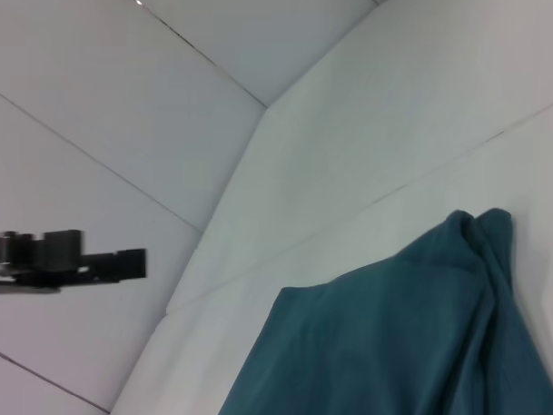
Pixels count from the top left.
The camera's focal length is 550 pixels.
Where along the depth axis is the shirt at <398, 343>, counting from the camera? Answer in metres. approximately 0.399 m
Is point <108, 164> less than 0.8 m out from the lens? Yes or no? no
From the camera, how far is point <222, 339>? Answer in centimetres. approximately 69.8 cm
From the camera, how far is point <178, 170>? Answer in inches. approximately 45.5 in
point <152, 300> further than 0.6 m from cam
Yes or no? yes
